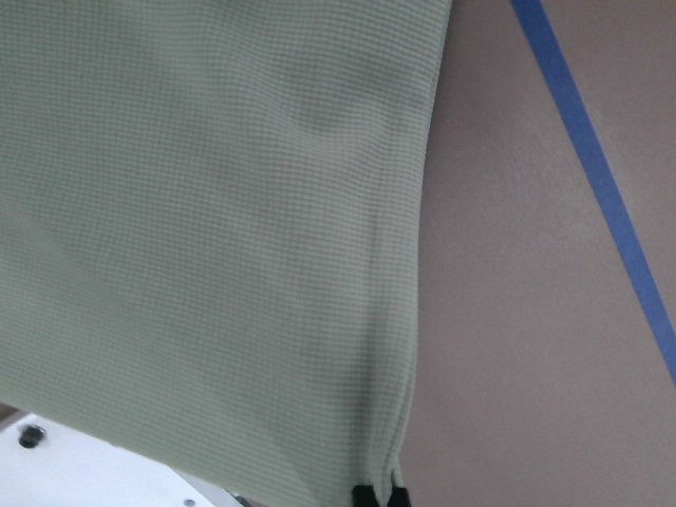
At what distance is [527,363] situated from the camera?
0.880 ft

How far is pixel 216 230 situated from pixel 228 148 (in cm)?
3.2

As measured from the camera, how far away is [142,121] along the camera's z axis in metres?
0.19

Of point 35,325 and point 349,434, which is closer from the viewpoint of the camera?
point 349,434

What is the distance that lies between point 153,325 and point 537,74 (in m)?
0.18

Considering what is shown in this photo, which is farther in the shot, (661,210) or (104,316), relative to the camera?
(661,210)

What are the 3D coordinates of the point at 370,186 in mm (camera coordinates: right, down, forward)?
(12, -25, 190)

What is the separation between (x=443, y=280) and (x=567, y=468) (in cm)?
16.3

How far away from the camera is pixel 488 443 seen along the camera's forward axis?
293mm

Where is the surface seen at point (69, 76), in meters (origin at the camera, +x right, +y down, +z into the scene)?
(-0.106, -0.069, 0.191)

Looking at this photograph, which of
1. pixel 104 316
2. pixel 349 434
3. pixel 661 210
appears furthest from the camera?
pixel 661 210

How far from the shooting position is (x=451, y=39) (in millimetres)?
195

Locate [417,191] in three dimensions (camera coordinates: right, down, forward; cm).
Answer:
(3.2, -2.4, 19.8)

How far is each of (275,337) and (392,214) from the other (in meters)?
0.07

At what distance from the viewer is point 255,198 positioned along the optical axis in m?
0.18

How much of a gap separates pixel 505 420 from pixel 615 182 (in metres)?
0.15

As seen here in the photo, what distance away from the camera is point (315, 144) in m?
0.18

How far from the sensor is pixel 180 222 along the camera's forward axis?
0.608 feet

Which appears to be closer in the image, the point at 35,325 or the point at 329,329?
the point at 329,329

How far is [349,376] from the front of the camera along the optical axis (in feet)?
0.57

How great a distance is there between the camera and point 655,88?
20.7 centimetres

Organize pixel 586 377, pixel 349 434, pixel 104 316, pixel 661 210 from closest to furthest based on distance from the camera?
1. pixel 349 434
2. pixel 104 316
3. pixel 661 210
4. pixel 586 377

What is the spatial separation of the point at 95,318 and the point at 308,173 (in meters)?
0.10
